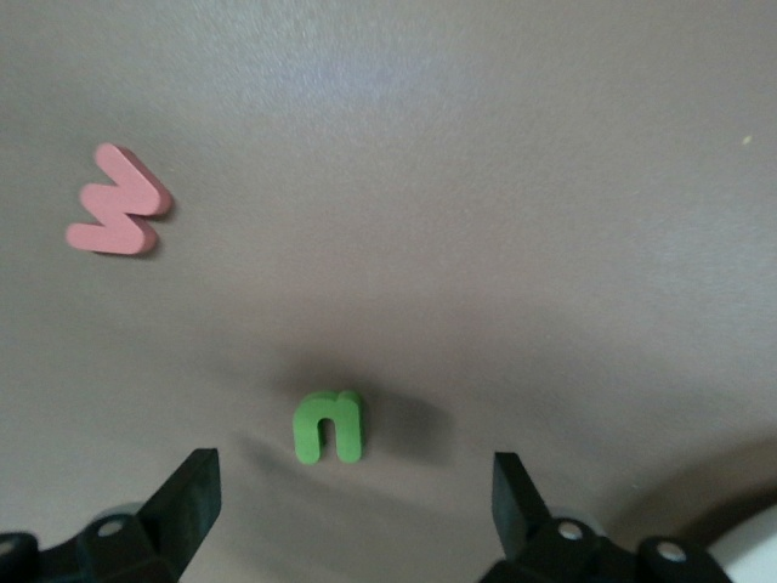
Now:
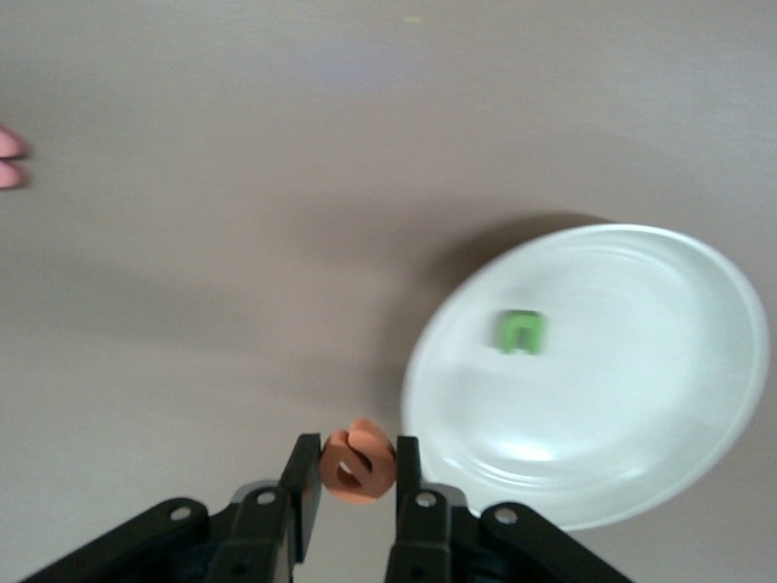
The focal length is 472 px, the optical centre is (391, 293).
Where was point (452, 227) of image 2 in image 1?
[723, 425]
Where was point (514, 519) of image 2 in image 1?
on the gripper
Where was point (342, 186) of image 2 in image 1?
[587, 340]
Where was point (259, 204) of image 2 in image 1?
[464, 342]
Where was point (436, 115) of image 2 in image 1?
[741, 271]
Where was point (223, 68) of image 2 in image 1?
[473, 157]
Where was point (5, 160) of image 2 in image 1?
[140, 219]
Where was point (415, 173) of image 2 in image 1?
[693, 341]
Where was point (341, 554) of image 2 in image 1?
out of view
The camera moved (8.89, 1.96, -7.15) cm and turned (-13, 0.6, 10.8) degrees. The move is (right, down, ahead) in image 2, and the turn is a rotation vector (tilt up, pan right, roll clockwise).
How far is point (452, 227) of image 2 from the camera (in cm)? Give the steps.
Match in image 1: (723, 425)
Lens distortion: small
With the camera's turn undone = (723, 425) rotated by (13, -0.6, -10.8) degrees = (717, 253)
Shift in x = 717 - 452 = 265 px
Pixels from centre = 717 - 391 = 326 px
Depth = (focal length · move right - pixels from centre · move ahead) / shift = (472 · 8.89 - 326 · (-7.15)) / 265 = (4196.08 - (-2330.9)) / 265 = 6526.98 / 265 = 24.6 cm
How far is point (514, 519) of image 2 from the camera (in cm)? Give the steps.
Match in image 1: it moves with the camera, so can't triangulate
Depth ≈ 10.7 cm
